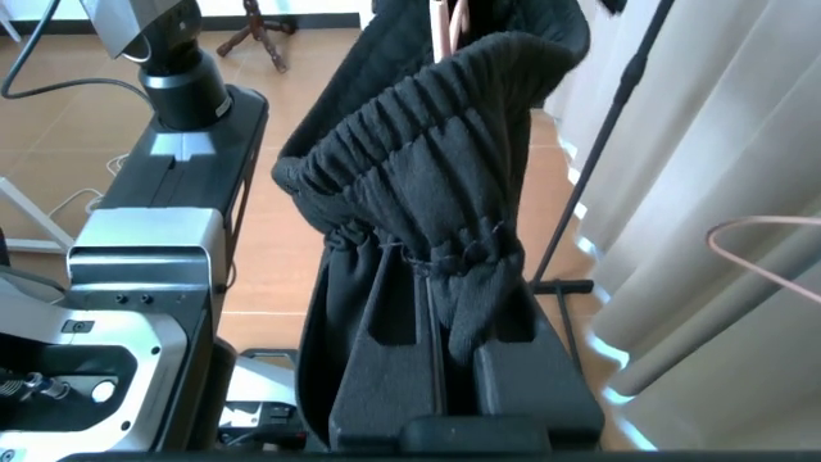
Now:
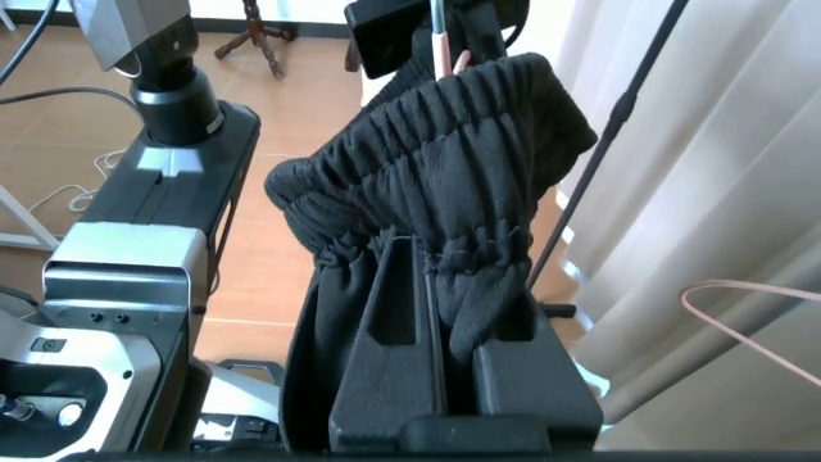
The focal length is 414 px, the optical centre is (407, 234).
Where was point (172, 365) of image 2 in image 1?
[198, 342]
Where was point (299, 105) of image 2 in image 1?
[303, 97]
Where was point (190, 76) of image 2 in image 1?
[197, 58]
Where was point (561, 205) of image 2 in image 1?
[572, 181]
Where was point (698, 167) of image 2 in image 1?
[713, 127]
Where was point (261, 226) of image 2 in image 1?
[270, 218]
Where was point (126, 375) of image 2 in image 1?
[154, 351]
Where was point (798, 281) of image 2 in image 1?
out of view
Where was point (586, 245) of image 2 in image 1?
[601, 219]
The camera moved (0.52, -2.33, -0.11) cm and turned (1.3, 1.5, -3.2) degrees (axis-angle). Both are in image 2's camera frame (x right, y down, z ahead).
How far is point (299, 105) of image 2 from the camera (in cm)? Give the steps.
Same point in image 1: (303, 97)
Lens distortion: small
Corrected for the turn = (303, 97) rotated by (-1.3, -1.5, 3.2) degrees = (300, 101)
Disparity in y = 101 − 105 = -4 px, too small to triangulate
Estimated depth ≈ 208.4 cm
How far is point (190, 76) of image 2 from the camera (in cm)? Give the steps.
Same point in image 1: (197, 58)
Lens distortion: small
Corrected for the turn = (197, 58) rotated by (-1.3, -1.5, 3.2) degrees = (195, 55)
Disparity in y = 55 − 76 = -21 px
Pixels from centre = 55 − 234 = -179 px
Depth = (focal length × move down − pixels from centre × move ahead) ÷ disparity = (414 × (-2.33) − (-179) × (-0.11)) ÷ (-21) = (-964.62 − 19.69) ÷ (-21) = -984.31 ÷ (-21) = 46.9 cm
